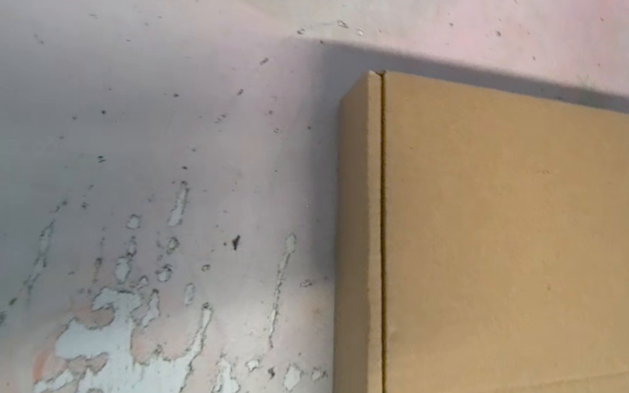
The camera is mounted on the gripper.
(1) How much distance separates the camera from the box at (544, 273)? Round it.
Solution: roughly 20 cm
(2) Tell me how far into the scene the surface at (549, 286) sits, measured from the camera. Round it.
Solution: roughly 20 cm
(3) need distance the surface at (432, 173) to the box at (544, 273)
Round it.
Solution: roughly 6 cm
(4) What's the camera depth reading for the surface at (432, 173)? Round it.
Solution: roughly 19 cm
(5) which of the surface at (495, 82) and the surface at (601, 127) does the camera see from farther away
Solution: the surface at (495, 82)
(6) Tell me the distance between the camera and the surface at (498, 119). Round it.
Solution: roughly 20 cm
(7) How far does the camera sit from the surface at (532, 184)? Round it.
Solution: roughly 20 cm
